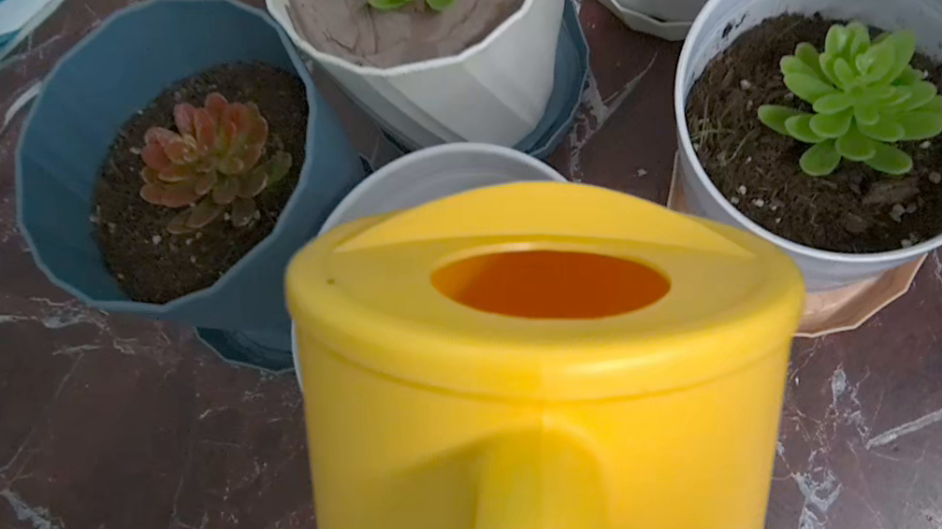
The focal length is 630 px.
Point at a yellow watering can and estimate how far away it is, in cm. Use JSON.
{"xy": [545, 335], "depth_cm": 8.3}
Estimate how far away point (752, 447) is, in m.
0.101
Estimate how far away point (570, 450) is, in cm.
7.9
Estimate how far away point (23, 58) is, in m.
0.439
